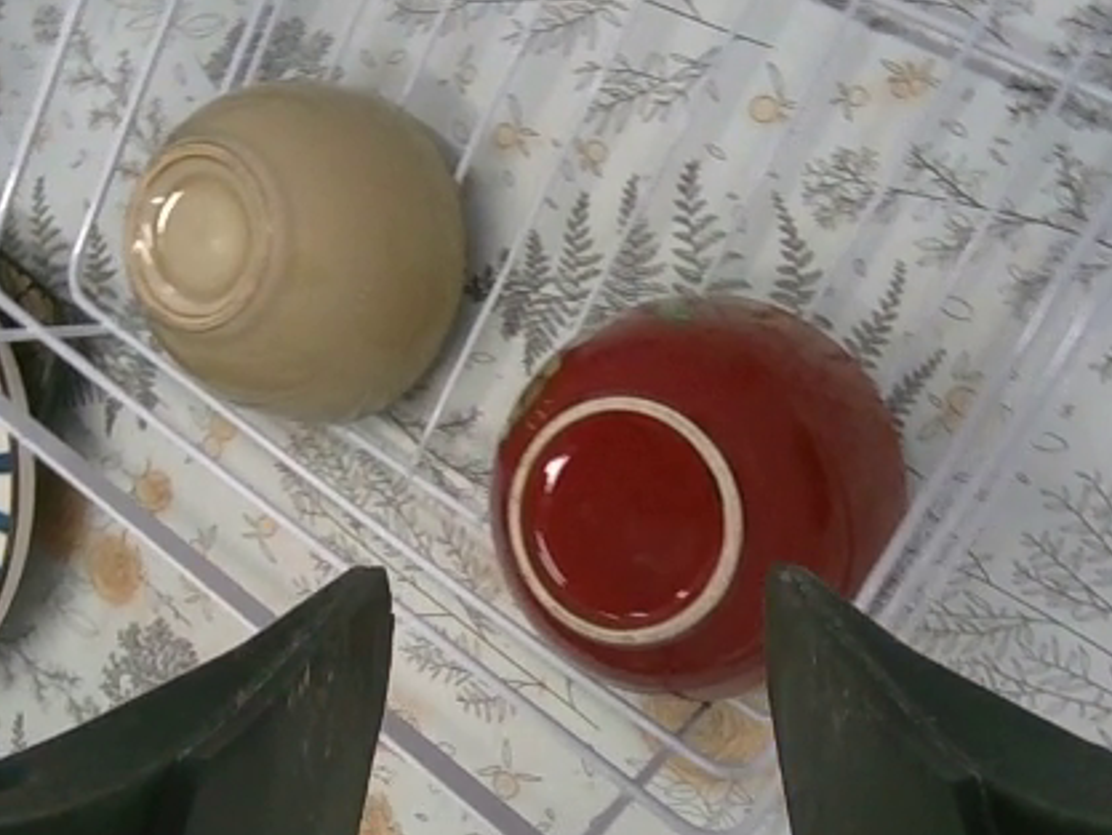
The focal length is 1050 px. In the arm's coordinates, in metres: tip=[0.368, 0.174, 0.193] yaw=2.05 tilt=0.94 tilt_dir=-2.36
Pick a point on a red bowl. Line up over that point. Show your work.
Red bowl: pixel (705, 444)
Where the gripper would land: (745, 541)
Offset right in the image ≈ -0.009 m
Offset up in the image ≈ 0.022 m
Image right, in the arm's axes = (cos(yaw), sin(yaw)) = (cos(2.05), sin(2.05)) = (-0.461, 0.887)
Image up, in the arm's axes = (-sin(yaw), cos(yaw)) = (-0.887, -0.461)
Move = offset right × image right + offset up × image up = -0.009 × (-0.461, 0.887) + 0.022 × (-0.887, -0.461) = (-0.015, -0.018) m
New position = tip + move = (0.368, 0.174) + (-0.015, -0.018) = (0.353, 0.156) m
Distance to move = √((-0.015)² + (-0.018)²) = 0.023 m
Lined up before moving (within 0.02 m)? 0.023 ≥ 0.02, so no
